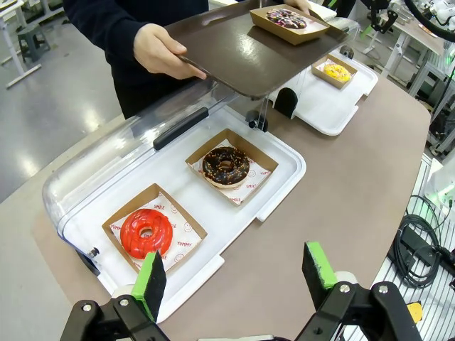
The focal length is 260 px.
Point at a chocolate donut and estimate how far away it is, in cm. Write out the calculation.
Pixel: (225, 165)
Edge pixels: (202, 167), (249, 167)
Size in the image = 249 - 202 = 47 px
Real size ≈ 9.0 cm
Distance from the camera = focal length × real size / size in the image = 260 × 9.0 / 47 = 49.8 cm
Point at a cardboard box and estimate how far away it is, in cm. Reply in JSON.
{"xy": [316, 28], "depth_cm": 47.0}
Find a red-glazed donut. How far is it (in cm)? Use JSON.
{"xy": [143, 219], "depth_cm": 42.1}
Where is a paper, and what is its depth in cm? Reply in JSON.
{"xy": [185, 238], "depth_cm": 44.2}
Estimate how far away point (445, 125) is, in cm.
175.0
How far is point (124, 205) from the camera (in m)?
0.437
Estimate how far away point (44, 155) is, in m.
1.538
